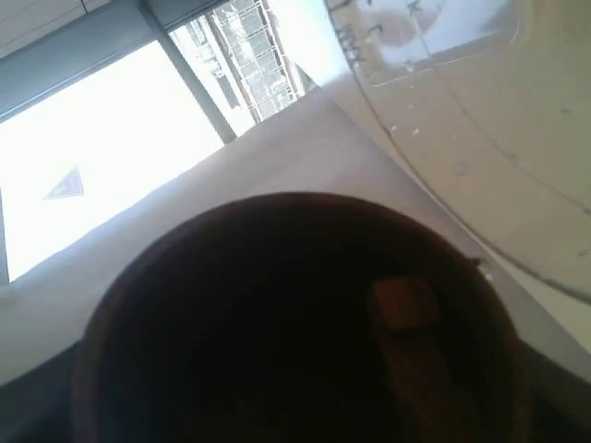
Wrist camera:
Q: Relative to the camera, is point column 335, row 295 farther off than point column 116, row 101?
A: No
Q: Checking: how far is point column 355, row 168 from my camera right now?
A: Approximately 2 feet
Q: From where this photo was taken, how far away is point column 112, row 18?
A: Approximately 7 feet
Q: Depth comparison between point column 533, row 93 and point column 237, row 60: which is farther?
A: Point column 237, row 60
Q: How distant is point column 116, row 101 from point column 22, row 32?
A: Approximately 2 feet
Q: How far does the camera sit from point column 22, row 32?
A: Approximately 7 feet
